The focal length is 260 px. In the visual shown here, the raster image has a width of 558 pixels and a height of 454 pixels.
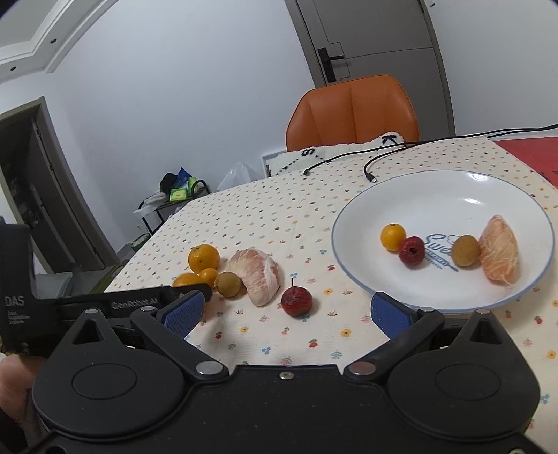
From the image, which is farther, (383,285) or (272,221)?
(272,221)

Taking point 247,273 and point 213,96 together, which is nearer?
point 247,273

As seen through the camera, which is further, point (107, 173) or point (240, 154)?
point (107, 173)

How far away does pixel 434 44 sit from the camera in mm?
1150

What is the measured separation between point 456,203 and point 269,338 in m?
0.237

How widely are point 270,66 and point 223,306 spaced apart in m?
1.661

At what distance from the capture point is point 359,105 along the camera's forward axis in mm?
799

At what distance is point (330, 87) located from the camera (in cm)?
85.4

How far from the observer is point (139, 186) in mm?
2095

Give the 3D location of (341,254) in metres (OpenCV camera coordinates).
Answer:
(0.043, 0.019, 0.205)

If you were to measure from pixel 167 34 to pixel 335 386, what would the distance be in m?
2.161

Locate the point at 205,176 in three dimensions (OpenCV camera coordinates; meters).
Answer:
(-0.641, -0.428, 1.952)

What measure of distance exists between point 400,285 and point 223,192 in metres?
0.478

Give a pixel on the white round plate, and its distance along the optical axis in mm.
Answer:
(349, 224), 248 mm

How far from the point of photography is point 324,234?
306 mm

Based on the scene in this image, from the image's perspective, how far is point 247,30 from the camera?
52.19 inches

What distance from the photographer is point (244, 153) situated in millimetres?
1808

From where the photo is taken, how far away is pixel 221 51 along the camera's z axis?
1.422 meters
